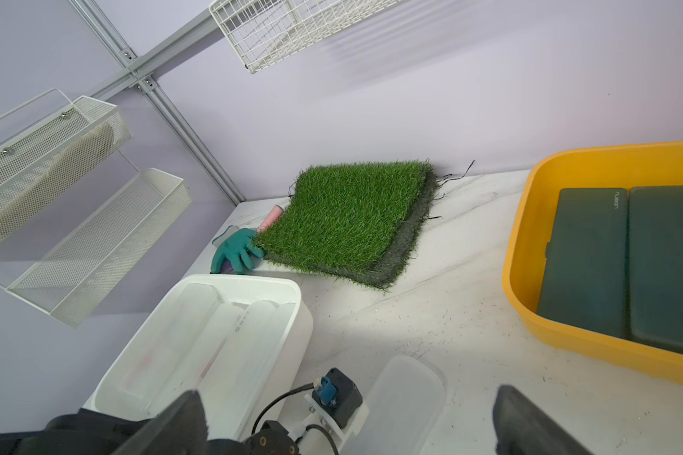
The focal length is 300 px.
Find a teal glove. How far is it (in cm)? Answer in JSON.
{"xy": [234, 248], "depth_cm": 70.9}
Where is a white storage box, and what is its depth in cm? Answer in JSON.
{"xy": [222, 340], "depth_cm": 51.0}
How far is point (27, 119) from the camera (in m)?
0.579
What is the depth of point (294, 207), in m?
0.710
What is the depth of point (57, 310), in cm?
50.2
